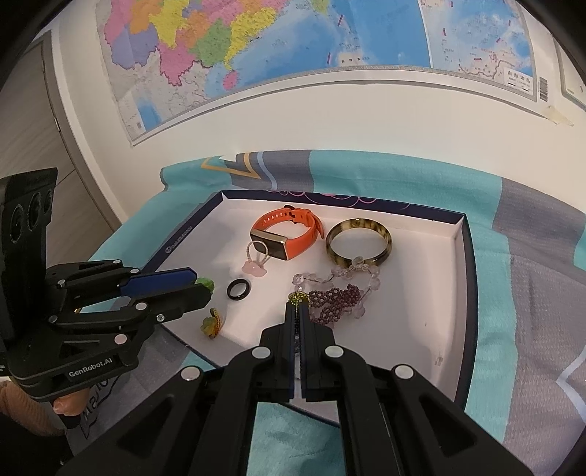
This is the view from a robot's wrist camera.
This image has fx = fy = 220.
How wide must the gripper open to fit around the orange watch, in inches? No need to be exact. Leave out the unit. 3
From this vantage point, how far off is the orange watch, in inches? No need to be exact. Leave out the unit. 8
